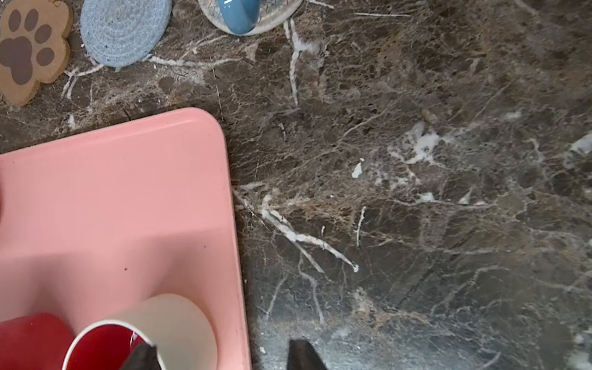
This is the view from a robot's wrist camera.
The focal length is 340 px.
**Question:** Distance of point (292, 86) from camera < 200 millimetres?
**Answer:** No.

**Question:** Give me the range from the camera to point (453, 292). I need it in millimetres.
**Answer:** 258 millimetres.

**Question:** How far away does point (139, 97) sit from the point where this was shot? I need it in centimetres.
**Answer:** 29.9 centimetres.

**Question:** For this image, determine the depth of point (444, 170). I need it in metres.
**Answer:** 0.263 metres.

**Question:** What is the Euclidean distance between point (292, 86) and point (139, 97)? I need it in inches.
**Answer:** 5.8 inches.

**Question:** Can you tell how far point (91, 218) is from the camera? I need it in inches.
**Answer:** 11.6 inches.

